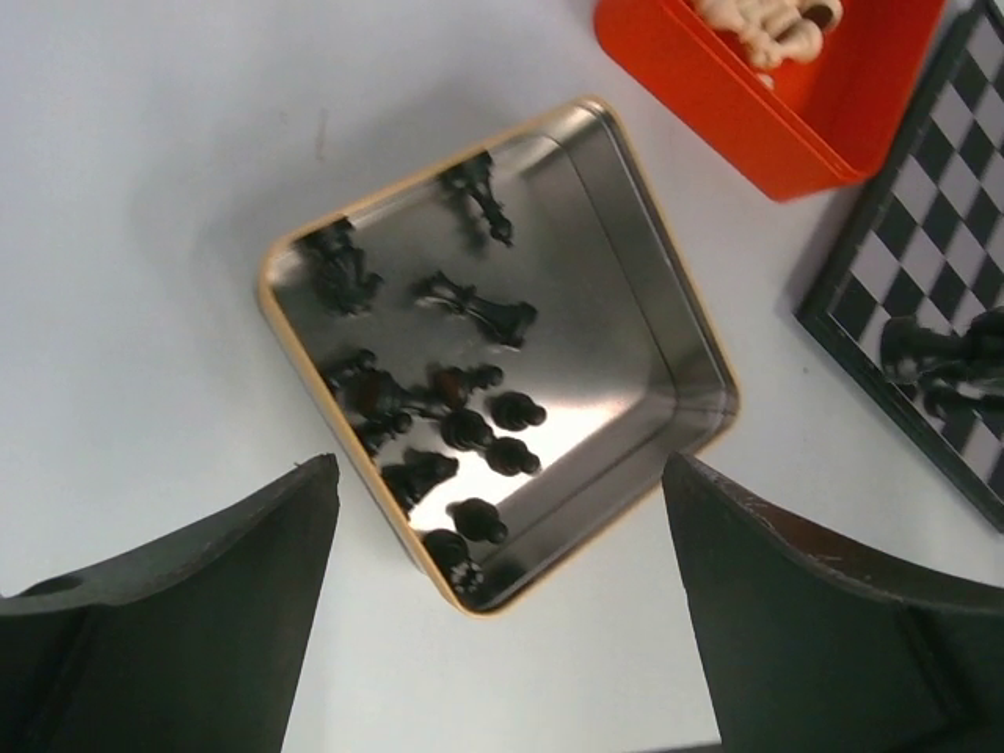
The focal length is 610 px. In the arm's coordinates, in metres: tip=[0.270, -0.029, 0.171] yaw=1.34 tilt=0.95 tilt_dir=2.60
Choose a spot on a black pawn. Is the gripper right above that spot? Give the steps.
Black pawn: pixel (476, 518)
Going straight down, the gripper lands at: (382, 421)
Error right in the image ≈ 0.048 m
Error up in the image ≈ -0.049 m
Image right, in the arm's axes = (cos(yaw), sin(yaw)) = (cos(1.34), sin(1.34)) = (0.229, 0.973)
Image up, in the arm's axes = (-sin(yaw), cos(yaw)) = (-0.973, 0.229)
Move = error right · image right + error up · image up = 0.048 · (0.229, 0.973) + (-0.049) · (-0.973, 0.229) = (0.059, 0.035) m
Target = tip + move = (0.270, -0.029) + (0.059, 0.035) = (0.329, 0.006) m
Distance to move = √(0.059² + 0.035²) = 0.069 m
Lined up (within 0.02 m)? 0.069 ≥ 0.02, so no
